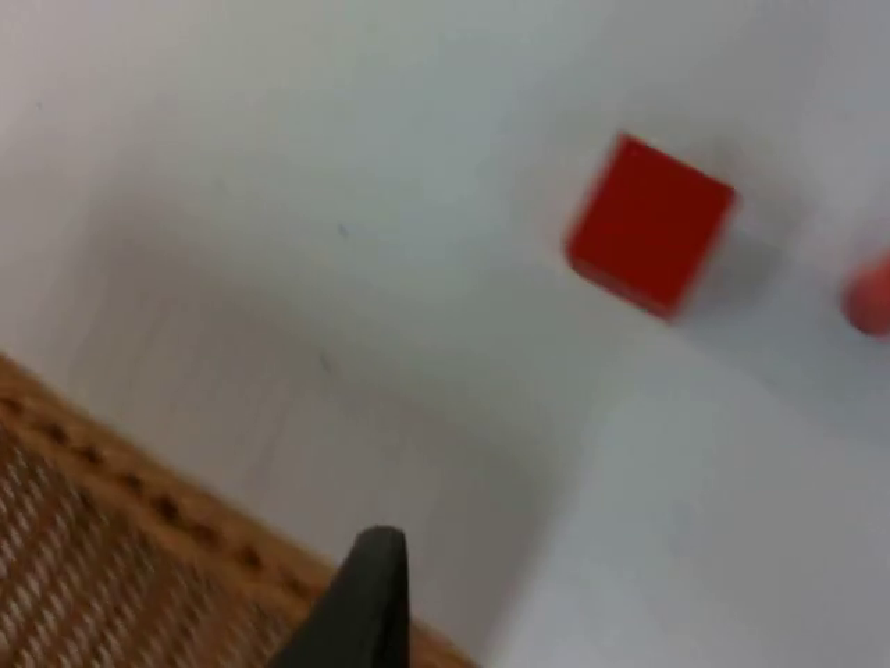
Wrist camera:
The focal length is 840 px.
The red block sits 31.9 centimeters from the camera.
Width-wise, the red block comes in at 5.0 centimeters.
